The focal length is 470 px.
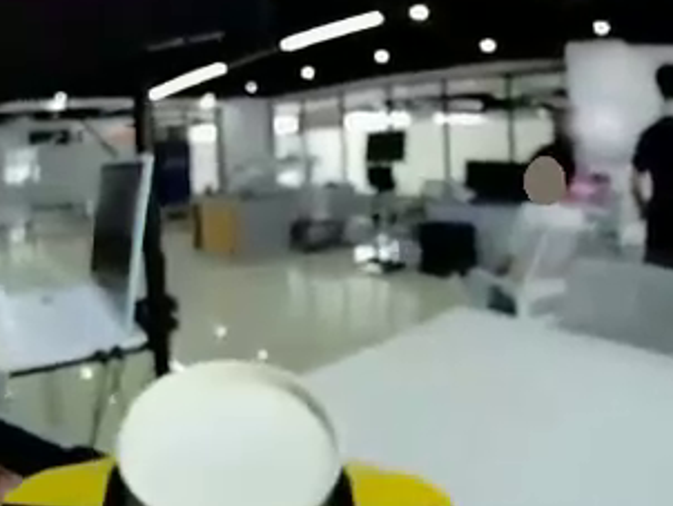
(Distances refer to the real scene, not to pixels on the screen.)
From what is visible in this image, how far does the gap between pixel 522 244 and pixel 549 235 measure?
169mm

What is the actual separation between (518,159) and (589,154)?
233.8 centimetres

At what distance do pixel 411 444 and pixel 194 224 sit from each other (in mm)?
5488

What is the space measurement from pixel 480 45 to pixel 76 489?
5.643 m

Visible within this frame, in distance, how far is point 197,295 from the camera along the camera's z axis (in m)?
4.186

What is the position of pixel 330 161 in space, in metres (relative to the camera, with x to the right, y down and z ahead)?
(-0.049, -1.149, 5.940)

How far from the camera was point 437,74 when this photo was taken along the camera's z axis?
5407 mm

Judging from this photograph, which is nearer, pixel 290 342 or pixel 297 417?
pixel 297 417

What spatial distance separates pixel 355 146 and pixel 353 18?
1887 mm

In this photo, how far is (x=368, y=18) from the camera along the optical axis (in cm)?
413.2

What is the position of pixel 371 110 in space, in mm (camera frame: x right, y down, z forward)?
(480, -1758, 5737)

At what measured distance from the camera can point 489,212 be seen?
4.206 meters

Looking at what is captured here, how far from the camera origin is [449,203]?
4.877 metres

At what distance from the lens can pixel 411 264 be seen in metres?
4.994

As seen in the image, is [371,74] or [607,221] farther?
[371,74]

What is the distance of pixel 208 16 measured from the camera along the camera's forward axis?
1.584 feet

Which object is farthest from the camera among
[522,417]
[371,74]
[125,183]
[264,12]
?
[371,74]

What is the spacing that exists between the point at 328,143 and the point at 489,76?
2209 mm

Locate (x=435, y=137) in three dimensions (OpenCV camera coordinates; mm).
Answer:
(1238, -1376, 5556)

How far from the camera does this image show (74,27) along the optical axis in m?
0.533

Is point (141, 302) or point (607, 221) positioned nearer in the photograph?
point (141, 302)

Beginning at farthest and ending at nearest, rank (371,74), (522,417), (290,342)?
(371,74)
(290,342)
(522,417)

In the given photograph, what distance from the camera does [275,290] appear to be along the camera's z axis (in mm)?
4349
